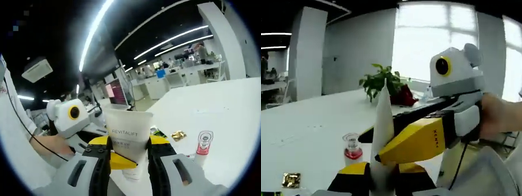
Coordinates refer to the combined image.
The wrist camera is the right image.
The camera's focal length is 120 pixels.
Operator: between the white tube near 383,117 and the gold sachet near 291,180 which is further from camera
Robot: That's the gold sachet.
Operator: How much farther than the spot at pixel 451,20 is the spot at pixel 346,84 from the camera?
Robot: Approximately 121.5 cm.
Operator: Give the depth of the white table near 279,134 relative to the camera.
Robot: Depth: 39.3 cm.
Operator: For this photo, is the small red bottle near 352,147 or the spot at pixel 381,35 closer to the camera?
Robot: That would be the small red bottle near 352,147.
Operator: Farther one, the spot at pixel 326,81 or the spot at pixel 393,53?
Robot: the spot at pixel 326,81
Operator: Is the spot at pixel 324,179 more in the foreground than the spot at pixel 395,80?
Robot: yes
